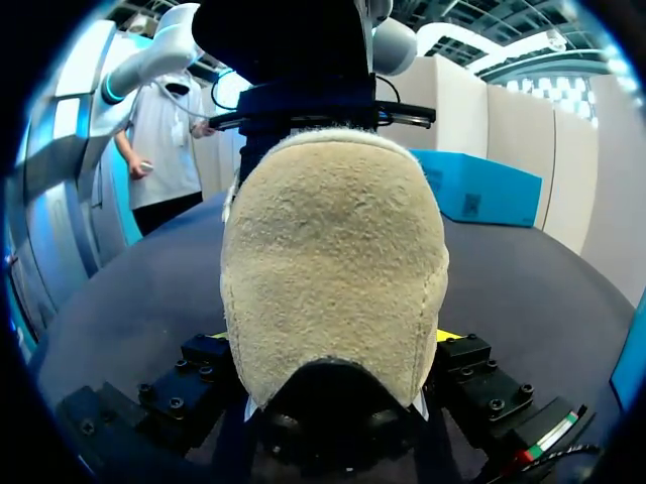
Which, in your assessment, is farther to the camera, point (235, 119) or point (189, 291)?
point (189, 291)

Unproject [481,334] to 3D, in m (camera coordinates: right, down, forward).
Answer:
(0.116, 0.069, 0.131)

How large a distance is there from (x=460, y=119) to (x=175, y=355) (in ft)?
7.044

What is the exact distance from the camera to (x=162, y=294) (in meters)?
0.164

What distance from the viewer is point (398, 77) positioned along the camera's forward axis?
4.334 ft

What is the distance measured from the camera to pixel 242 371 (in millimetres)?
59

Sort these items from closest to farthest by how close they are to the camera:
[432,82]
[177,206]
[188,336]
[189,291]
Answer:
[188,336]
[189,291]
[177,206]
[432,82]

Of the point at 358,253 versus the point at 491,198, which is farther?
the point at 491,198

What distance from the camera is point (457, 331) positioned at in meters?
0.138

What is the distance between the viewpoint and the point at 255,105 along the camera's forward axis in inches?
3.55

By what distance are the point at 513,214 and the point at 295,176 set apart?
1.798ft

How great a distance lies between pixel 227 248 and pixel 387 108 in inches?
3.84

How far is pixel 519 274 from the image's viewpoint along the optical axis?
0.203 m

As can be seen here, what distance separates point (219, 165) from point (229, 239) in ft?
7.213

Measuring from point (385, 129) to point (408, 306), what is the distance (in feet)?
6.133

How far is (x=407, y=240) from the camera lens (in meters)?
0.057

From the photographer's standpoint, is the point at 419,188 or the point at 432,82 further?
the point at 432,82

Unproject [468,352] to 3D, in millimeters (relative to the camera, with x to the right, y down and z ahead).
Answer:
(52, 41, 64)

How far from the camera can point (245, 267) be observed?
0.194 ft

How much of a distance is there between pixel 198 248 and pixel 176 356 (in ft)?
0.639

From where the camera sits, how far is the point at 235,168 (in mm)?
1745

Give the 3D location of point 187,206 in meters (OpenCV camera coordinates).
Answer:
(-0.650, -0.182, 0.747)

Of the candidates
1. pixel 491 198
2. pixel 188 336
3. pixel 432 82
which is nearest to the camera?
pixel 188 336
